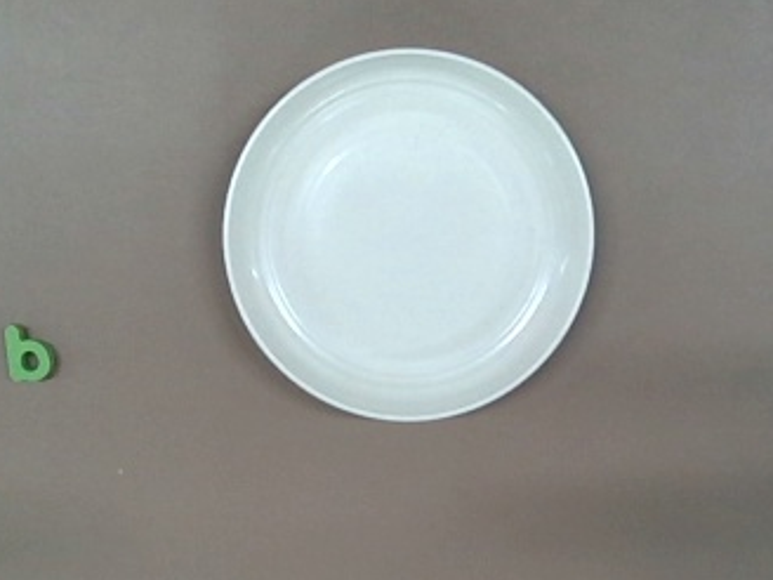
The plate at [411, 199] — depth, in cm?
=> 50.2 centimetres or so.
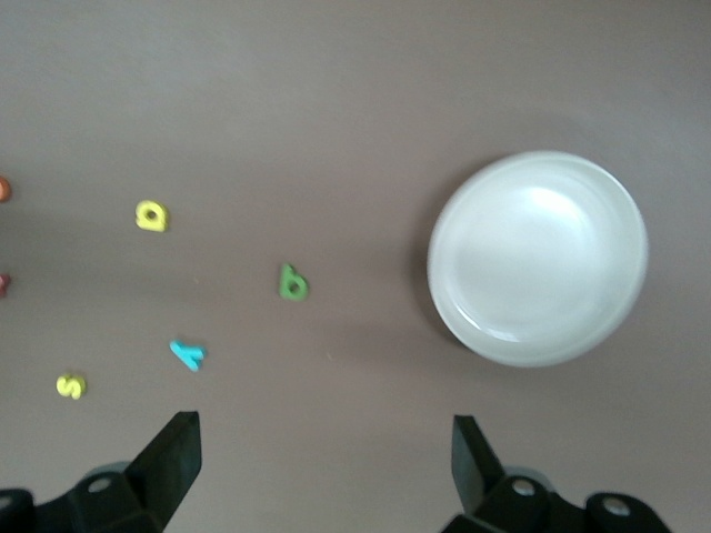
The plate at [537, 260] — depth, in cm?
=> 40.9 centimetres or so.
